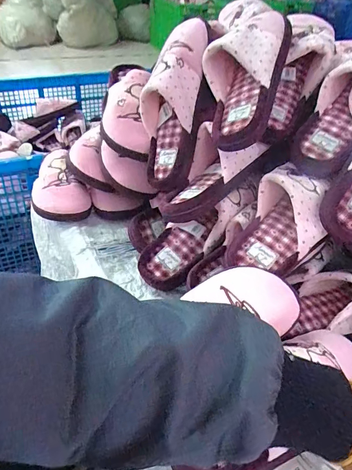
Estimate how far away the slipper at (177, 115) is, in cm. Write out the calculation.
Opposite edges: (178, 24), (177, 186)
Real size across the view ≈ 23.3 cm
Apparent size = √((178 - 177)² + (186 - 24)²) = 162 px
Focal length ≈ 370 px
Depth = focal length · real size / apparent size = 370 · 23.3 / 162 = 53.2 cm
